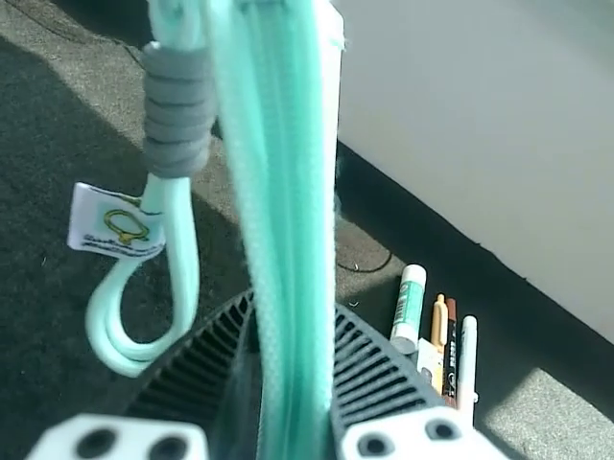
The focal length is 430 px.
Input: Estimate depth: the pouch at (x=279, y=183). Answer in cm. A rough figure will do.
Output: 9 centimetres
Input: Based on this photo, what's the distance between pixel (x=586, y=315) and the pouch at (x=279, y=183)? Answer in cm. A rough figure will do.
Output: 51 centimetres
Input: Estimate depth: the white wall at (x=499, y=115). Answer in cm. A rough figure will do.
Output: 41 centimetres
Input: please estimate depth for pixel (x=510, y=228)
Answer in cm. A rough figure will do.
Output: 46 centimetres
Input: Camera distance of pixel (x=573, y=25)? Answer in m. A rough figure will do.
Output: 0.36 metres
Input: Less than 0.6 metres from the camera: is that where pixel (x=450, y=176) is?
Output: yes
